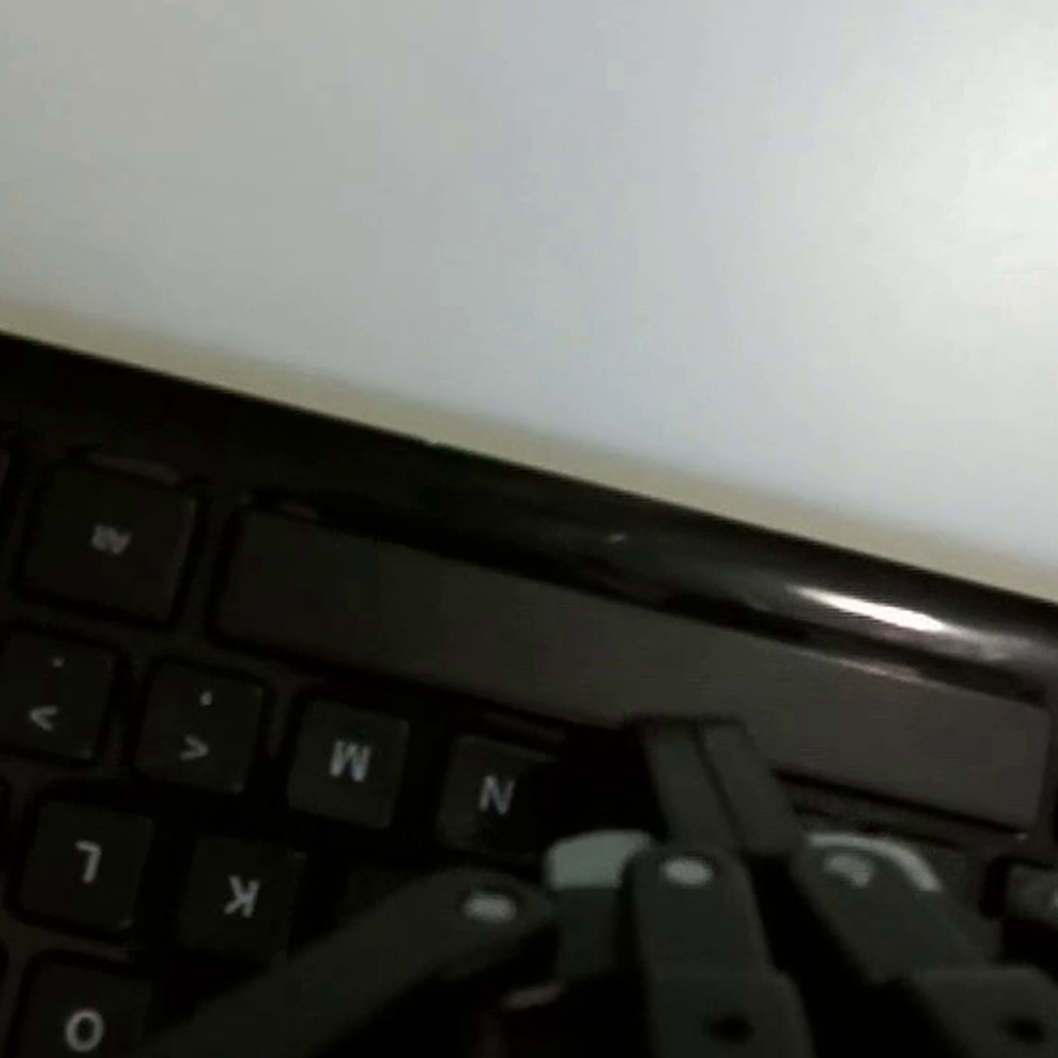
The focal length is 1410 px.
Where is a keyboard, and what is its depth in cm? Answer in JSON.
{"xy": [91, 696], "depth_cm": 17.1}
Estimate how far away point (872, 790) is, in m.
0.18
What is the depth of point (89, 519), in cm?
17.4
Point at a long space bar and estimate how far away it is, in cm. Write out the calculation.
Position in the image: (411, 609)
Opposite edges: (230, 571), (1043, 769)
Apparent size = √((1043 − 230)² + (769 − 571)²) = 837 px
True size ≈ 10.9 cm
Depth = focal length × true size / apparent size = 1410 × 10.9 / 837 = 18.4 cm
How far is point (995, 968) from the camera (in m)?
0.10
